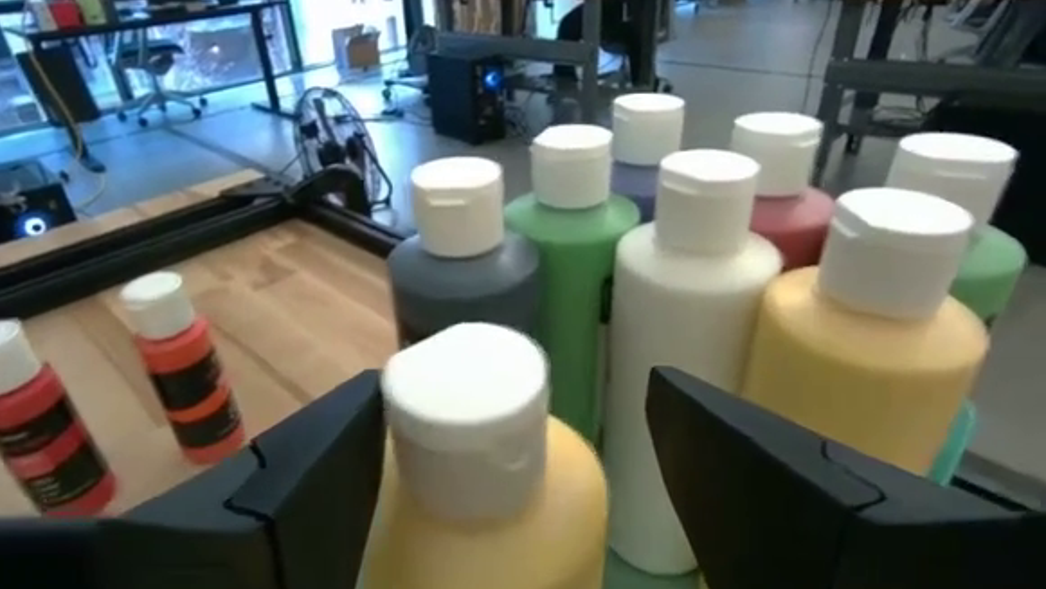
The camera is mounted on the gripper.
How far does the camera sit from the small paint bottle at (17, 400)?
[a] 24 centimetres
[b] 12 centimetres
[c] 6 centimetres
-> [a] 24 centimetres
Tell me if the white cap at (465, 380) would slide into a 5.4 centimetres opening without touching the sides.
[a] Yes
[b] No
-> [a] Yes
